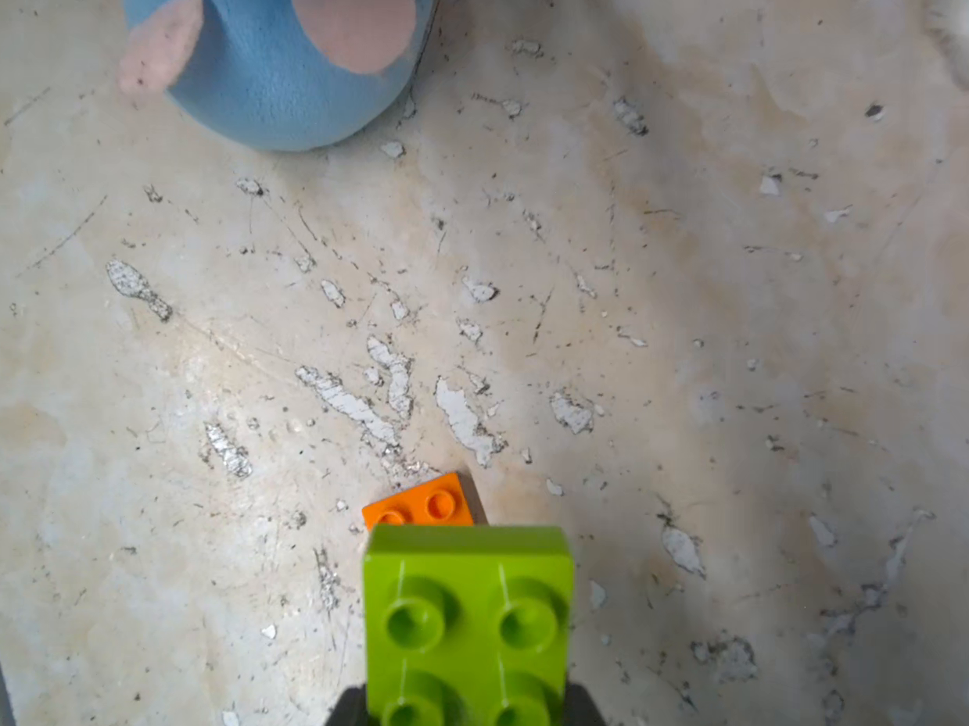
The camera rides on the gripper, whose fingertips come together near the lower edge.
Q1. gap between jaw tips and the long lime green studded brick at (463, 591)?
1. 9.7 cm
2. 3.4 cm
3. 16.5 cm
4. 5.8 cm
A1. 2

